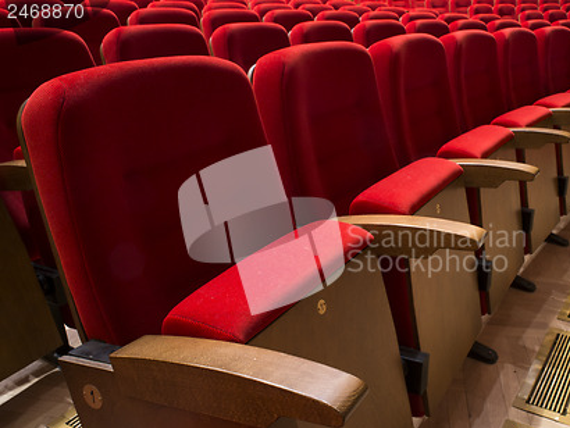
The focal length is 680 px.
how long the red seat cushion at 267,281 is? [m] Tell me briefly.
Around 0.4 m long.
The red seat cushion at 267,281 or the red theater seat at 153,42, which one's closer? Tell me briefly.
That's the red seat cushion.
